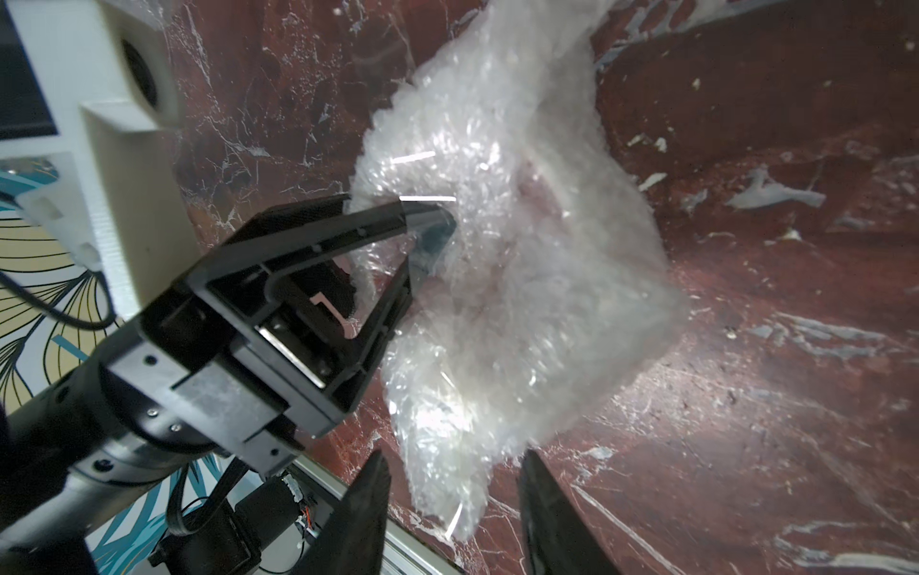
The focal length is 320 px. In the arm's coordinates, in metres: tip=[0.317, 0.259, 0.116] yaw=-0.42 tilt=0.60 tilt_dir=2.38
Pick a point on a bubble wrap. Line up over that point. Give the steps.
Bubble wrap: pixel (521, 134)
Spot straight below the gripper: (473, 441)
Offset right in the picture: about 0.011 m
Offset up in the picture: about 0.086 m
Picture right, in the arm's axes = (cos(yaw), sin(yaw)) = (cos(-0.42), sin(-0.42)) = (0.913, -0.408)
Picture up, in the arm's axes = (-sin(yaw), cos(yaw)) = (0.408, 0.913)
Move = offset right * picture right + offset up * picture up = 0.011 * (0.913, -0.408) + 0.086 * (0.408, 0.913) = (0.045, 0.074) m
New position = tip + move = (0.317, 0.259) + (0.045, 0.074) = (0.362, 0.333) m
Length of the move = sqrt(0.045^2 + 0.074^2) = 0.087 m
Lined up already (within 0.02 m)? 0.087 >= 0.02, so no
